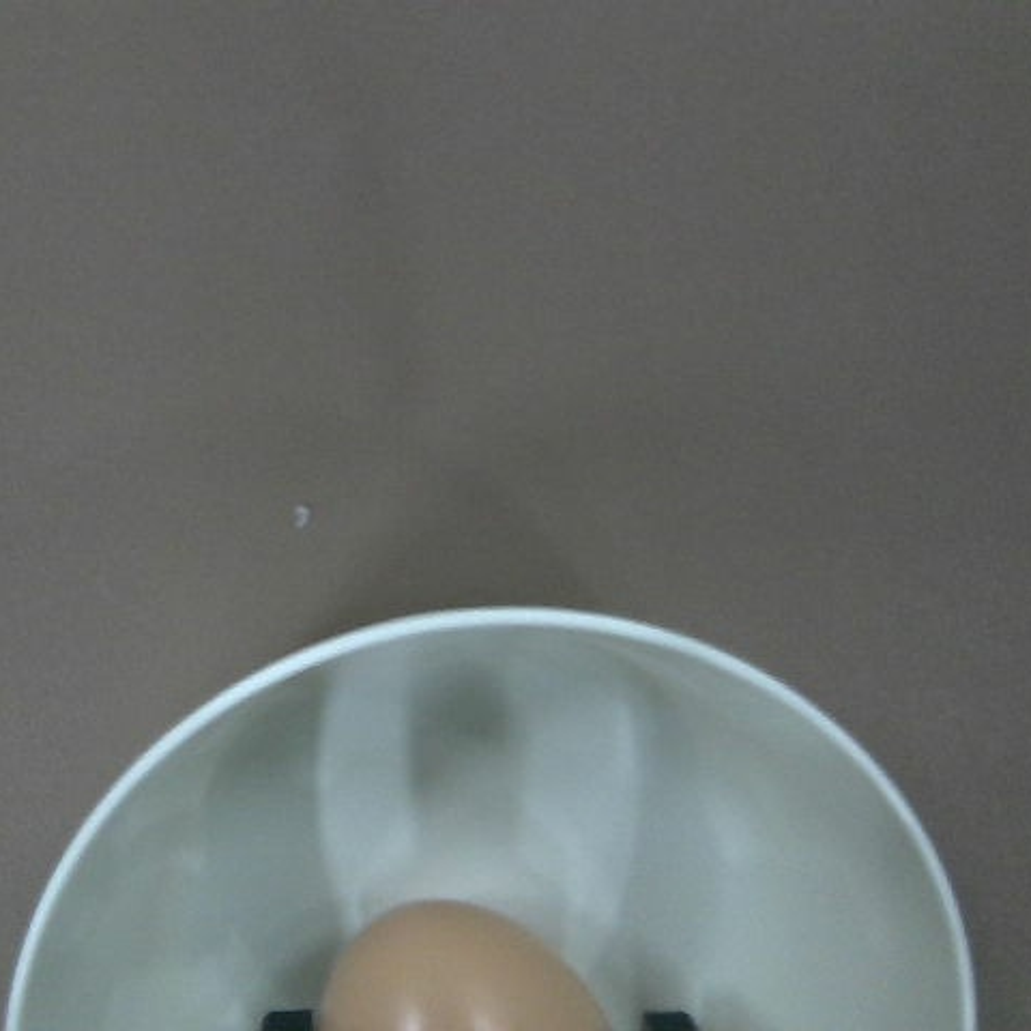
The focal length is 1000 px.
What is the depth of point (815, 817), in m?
0.143
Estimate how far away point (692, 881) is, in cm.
16.8
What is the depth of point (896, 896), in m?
0.132
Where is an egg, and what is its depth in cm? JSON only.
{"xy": [432, 965], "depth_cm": 14.5}
